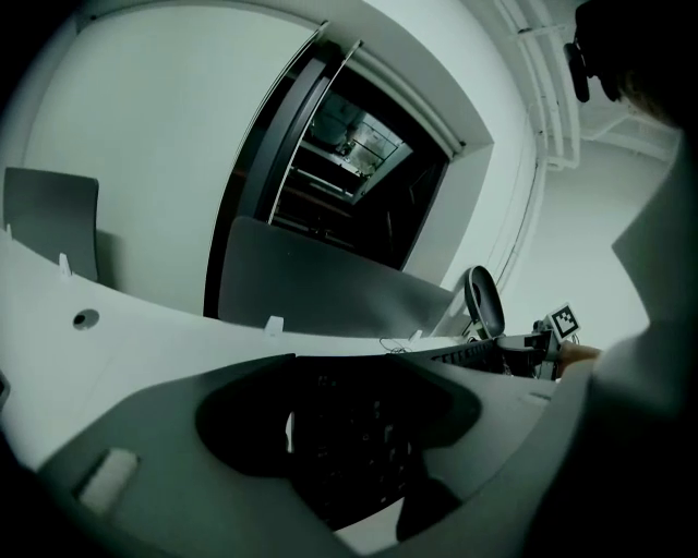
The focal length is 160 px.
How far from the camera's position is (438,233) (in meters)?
0.744

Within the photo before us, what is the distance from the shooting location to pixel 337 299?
414 mm

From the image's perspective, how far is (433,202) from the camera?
0.793m

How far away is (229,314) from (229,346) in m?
0.070

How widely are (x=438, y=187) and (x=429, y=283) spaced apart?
0.610 meters

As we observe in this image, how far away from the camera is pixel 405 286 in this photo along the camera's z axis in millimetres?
483

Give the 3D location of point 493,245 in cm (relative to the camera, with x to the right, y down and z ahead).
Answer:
(100.1, -20.1, 88.6)

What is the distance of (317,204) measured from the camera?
1.245 m

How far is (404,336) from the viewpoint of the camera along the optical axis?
617 mm

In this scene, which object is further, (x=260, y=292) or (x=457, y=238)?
(x=457, y=238)

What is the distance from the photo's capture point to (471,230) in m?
0.655

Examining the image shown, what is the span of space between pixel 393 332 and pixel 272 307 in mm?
434

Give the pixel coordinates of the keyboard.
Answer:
[365,431]

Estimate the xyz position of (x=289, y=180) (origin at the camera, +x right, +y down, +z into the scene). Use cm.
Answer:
(-44.5, -75.4, 116.0)

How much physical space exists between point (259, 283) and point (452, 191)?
941 millimetres

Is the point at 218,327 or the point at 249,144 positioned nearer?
the point at 218,327

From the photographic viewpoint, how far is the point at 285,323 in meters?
0.388

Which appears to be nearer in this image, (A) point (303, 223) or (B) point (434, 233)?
(B) point (434, 233)
